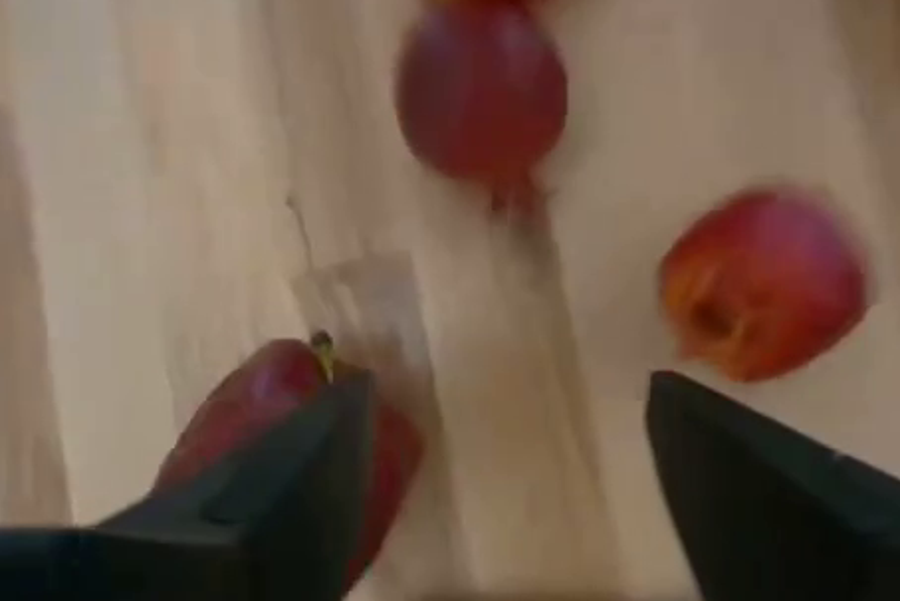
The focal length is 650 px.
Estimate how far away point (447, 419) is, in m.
0.186
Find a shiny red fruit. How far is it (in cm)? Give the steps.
Location: (484, 96)
Endpoints: (454, 176), (511, 7)
Size in the image = √((511 - 454)² + (176 - 7)²) = 178 px
Physical size ≈ 4.2 cm
Distance = focal length · physical size / size in the image = 650 · 4.2 / 178 = 15.3 cm
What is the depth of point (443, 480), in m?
0.185
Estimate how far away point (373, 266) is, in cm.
19.2
